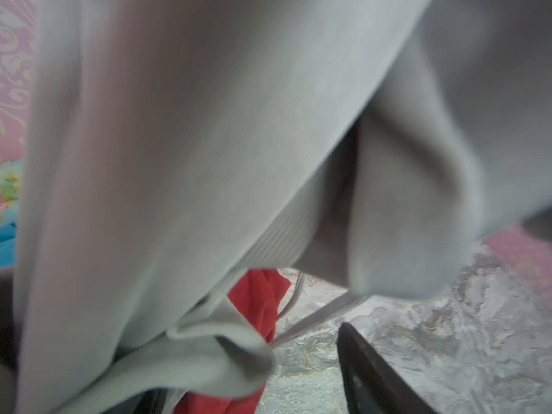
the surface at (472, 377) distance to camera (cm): 39.3
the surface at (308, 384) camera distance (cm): 30.8
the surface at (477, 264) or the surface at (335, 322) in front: surface at (335, 322)
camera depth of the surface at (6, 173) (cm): 26.2
